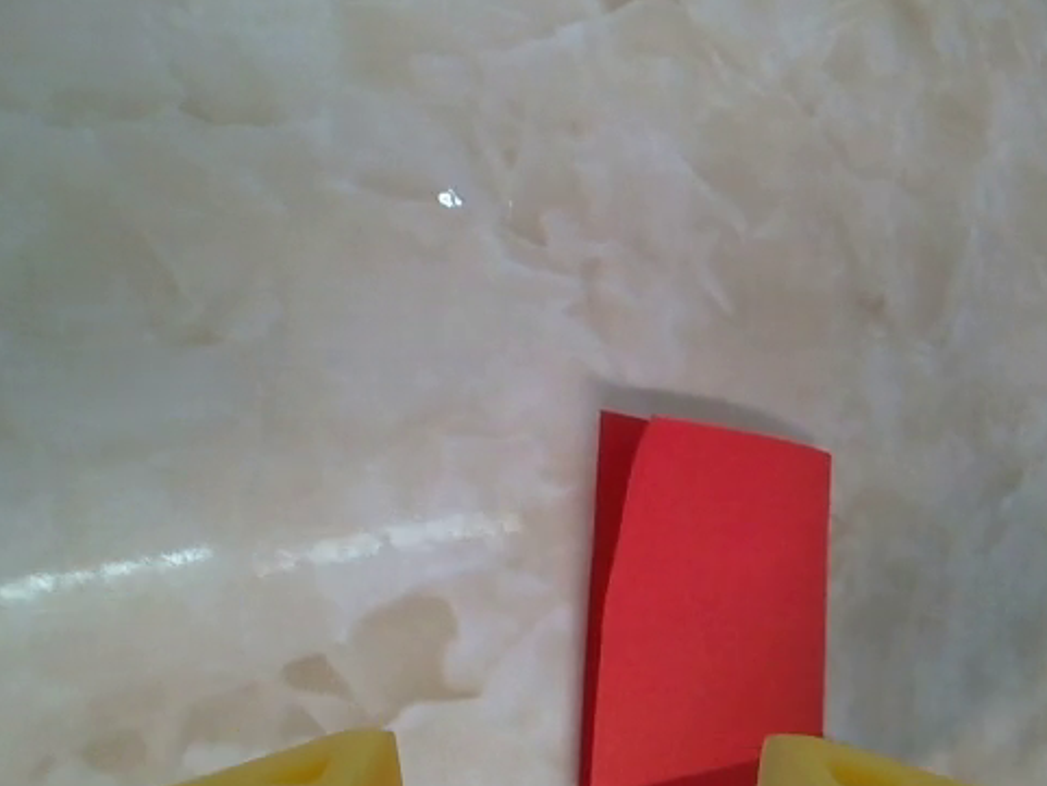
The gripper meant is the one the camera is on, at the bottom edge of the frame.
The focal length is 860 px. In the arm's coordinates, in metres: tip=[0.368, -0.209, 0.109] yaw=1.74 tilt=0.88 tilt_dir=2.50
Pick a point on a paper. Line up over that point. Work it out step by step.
Paper: pixel (715, 584)
Going straight down, the gripper lands at: (255, 675)
Error right in the image ≈ 0.127 m
Error up in the image ≈ 0.015 m
Image right, in the arm's axes = (cos(yaw), sin(yaw)) = (cos(1.74), sin(1.74)) = (-0.168, 0.986)
Image up, in the arm's axes = (-sin(yaw), cos(yaw)) = (-0.986, -0.168)
Move = error right * image right + error up * image up = 0.127 * (-0.168, 0.986) + 0.015 * (-0.986, -0.168) = (-0.036, 0.123) m
New position = tip + move = (0.368, -0.209) + (-0.036, 0.123) = (0.332, -0.086) m
Length of the move = sqrt((-0.036)^2 + 0.123^2) = 0.128 m
Lined up before moving (within 0.02 m)? 0.128 >= 0.02, so no
